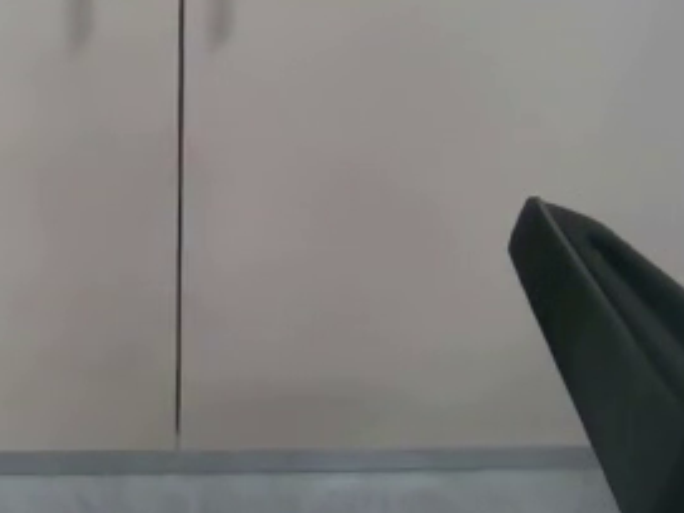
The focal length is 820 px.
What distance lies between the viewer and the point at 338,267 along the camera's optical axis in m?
0.589

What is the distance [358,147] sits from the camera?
527 mm

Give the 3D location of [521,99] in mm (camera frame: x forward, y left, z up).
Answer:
(527, -102, 93)

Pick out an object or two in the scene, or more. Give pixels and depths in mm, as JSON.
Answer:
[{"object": "cabinet doors", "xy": [197, 109], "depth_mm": 487}]

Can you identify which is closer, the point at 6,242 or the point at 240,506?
the point at 6,242

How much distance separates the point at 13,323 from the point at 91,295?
6.5 cm

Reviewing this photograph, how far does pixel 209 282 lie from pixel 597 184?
0.856 ft

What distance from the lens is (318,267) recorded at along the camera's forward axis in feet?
1.922

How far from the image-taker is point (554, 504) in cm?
86.1

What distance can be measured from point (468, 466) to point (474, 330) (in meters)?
0.266

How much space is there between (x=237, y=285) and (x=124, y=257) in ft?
0.273

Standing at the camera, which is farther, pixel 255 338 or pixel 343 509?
pixel 343 509

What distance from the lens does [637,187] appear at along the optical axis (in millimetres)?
590

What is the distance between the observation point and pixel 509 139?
0.545 m

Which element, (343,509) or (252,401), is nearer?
(252,401)

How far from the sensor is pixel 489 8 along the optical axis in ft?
1.586

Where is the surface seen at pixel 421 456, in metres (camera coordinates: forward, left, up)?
(0.855, -0.074, -0.199)

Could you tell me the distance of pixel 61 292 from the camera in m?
0.560
